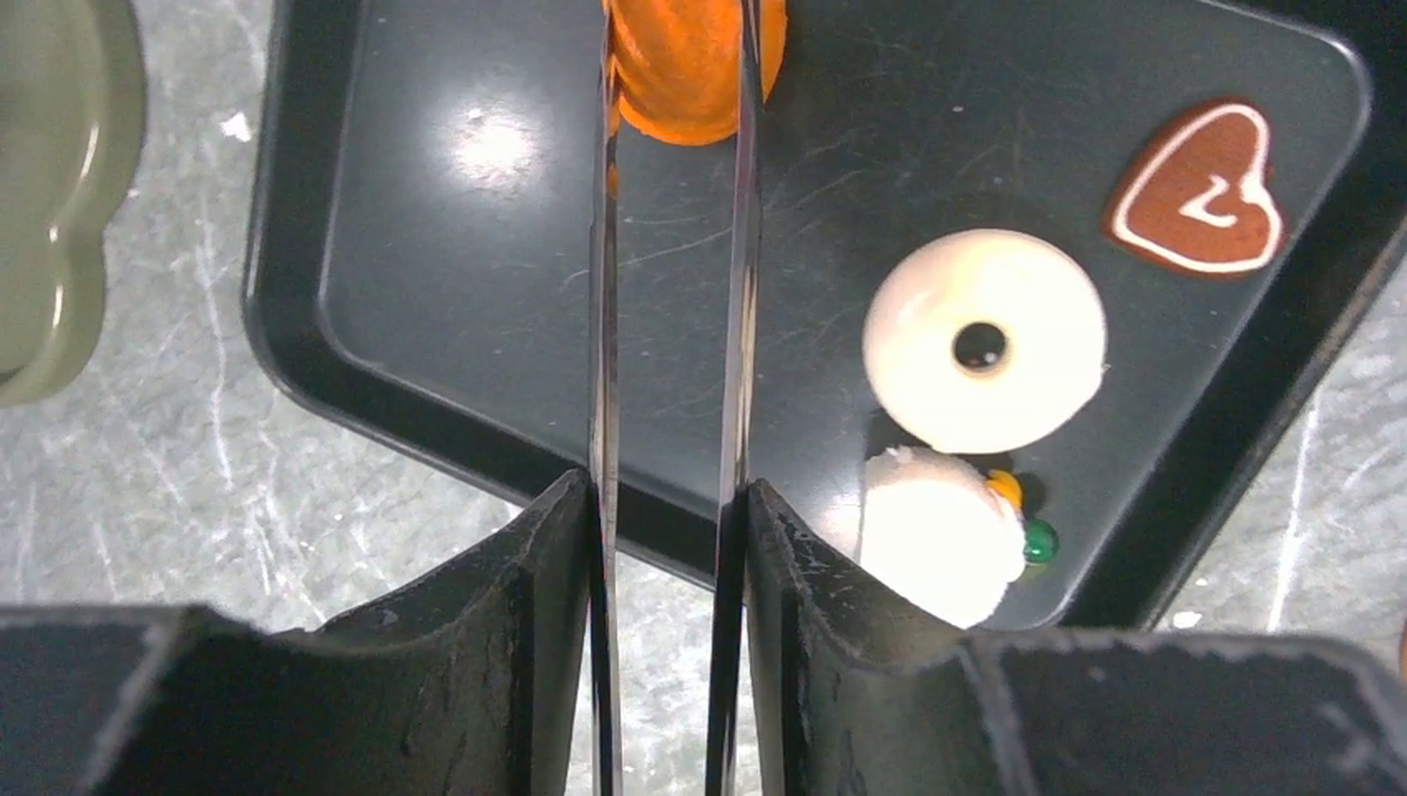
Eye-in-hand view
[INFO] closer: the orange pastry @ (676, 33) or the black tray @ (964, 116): the orange pastry
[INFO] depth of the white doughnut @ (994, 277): 21 centimeters
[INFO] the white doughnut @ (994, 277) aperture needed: 7 centimeters
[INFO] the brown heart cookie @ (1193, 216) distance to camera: 21 centimeters
